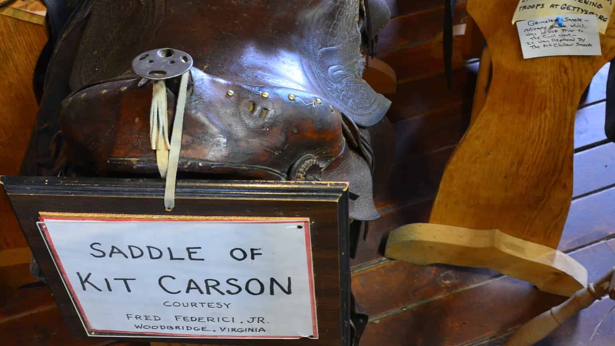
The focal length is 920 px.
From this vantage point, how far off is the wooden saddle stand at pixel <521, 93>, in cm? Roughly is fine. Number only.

135

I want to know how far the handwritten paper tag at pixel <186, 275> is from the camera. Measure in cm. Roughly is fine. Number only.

95

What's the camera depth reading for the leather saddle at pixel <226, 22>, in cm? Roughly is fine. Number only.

113

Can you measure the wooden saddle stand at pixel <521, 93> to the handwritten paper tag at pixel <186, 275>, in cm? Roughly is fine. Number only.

62

